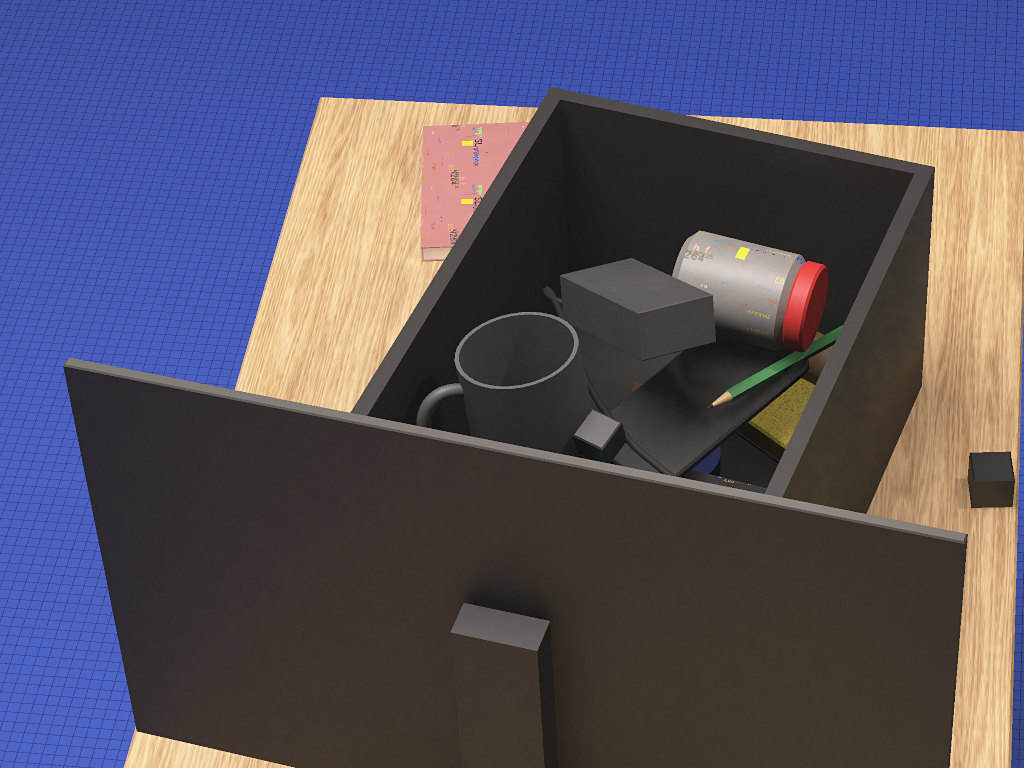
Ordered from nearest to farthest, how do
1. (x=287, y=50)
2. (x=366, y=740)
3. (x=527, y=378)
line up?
(x=366, y=740) < (x=527, y=378) < (x=287, y=50)

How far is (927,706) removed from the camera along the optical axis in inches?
71.02

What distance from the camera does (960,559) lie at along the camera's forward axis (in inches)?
67.41

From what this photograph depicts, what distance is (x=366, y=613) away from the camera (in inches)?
75.24

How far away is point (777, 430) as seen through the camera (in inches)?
90.61

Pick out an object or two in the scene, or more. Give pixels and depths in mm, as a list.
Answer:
- jar (756, 290): 2214 mm
- pencil (777, 369): 2243 mm

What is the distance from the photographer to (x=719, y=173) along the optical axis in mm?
2311

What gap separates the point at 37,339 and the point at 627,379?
152.5 centimetres

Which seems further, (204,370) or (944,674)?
(204,370)

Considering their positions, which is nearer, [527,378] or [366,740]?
[366,740]

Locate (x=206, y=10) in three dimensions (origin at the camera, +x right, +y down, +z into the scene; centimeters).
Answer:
(-42.2, -51.6, 425.6)

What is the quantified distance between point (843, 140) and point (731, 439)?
1.240ft

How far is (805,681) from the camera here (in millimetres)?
1823

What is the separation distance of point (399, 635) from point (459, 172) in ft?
2.462

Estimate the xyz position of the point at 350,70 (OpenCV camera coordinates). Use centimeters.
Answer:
(-21.7, -42.1, 414.2)

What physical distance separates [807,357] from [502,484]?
1.705ft

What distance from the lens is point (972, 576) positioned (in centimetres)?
224.7

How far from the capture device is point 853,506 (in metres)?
2.244
